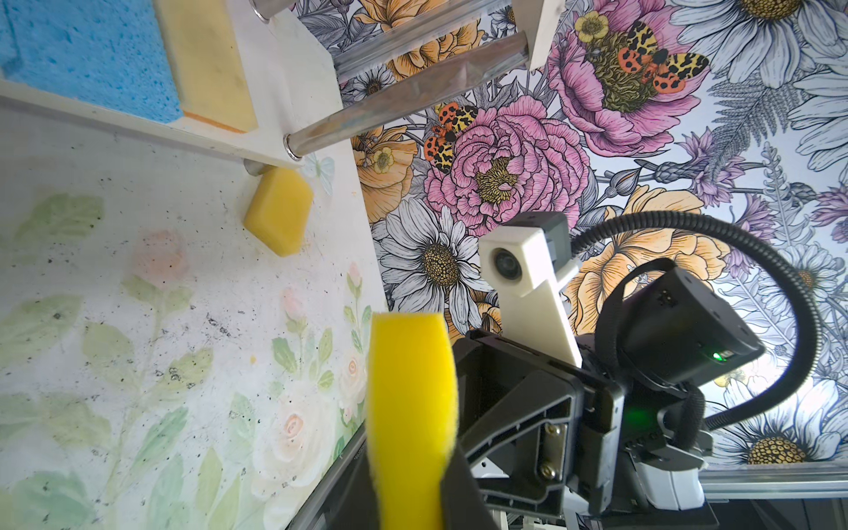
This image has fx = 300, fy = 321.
Input: Which side of the image should the rough yellow sponge seen at (278, 212) move toward to become horizontally centred?
1. right
2. left
Output: 1
Input: where is the pale yellow sponge seen at (198, 35) relative to the rough yellow sponge seen at (278, 212) in camera left/right, up/down, forward/back terms?
1. left by 0.1 centimeters / up by 11.2 centimeters / back by 13.7 centimeters
2. left by 0.1 centimeters / down by 11.2 centimeters / back by 13.7 centimeters
Output: 1
